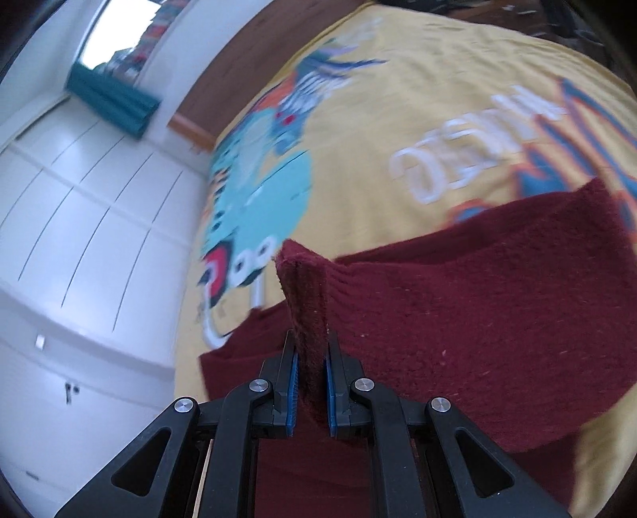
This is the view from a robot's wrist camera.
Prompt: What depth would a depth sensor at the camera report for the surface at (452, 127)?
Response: 25.9 cm

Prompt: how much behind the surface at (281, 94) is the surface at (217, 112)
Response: 30.4 cm

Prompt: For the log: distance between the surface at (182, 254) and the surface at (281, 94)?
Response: 99.9 cm

